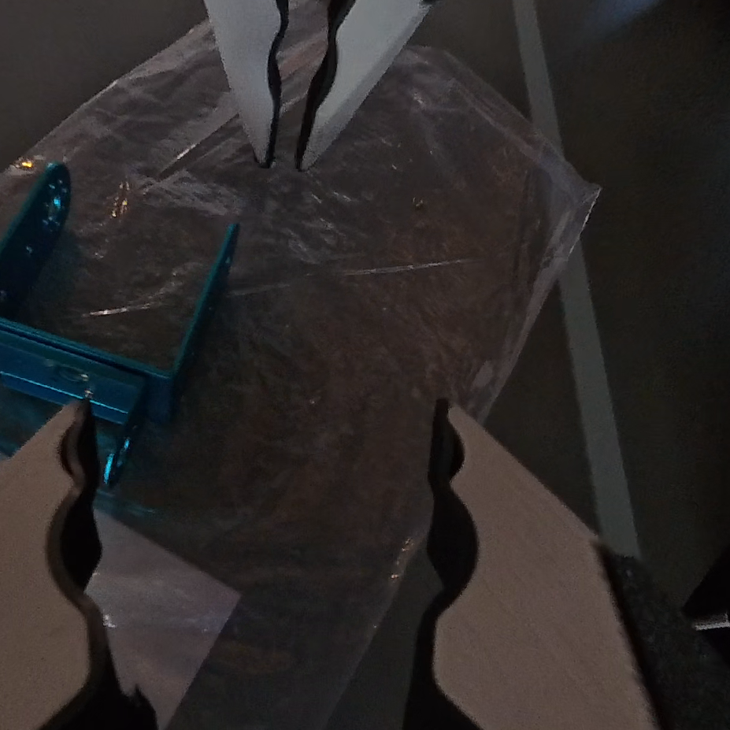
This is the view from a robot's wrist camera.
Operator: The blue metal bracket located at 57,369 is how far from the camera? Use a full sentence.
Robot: The estimated depth of the blue metal bracket located at 57,369 from the camera is 0.155 m.
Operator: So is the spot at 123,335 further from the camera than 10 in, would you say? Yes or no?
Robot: No
